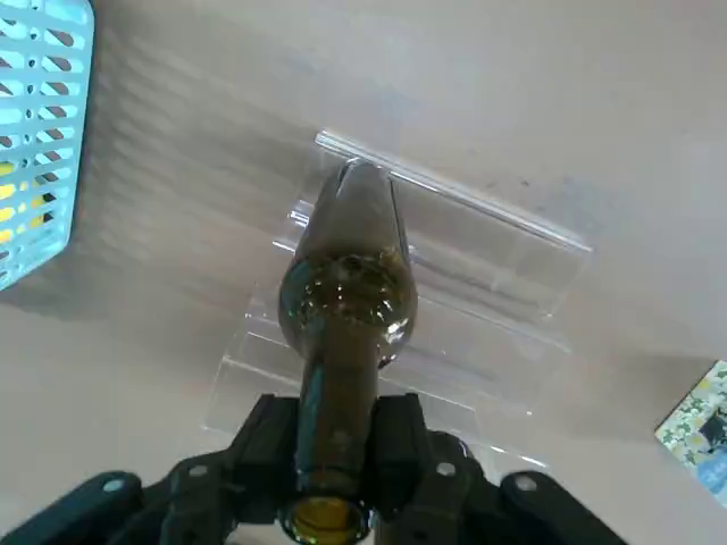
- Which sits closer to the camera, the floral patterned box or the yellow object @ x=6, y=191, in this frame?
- The closer one is the yellow object.
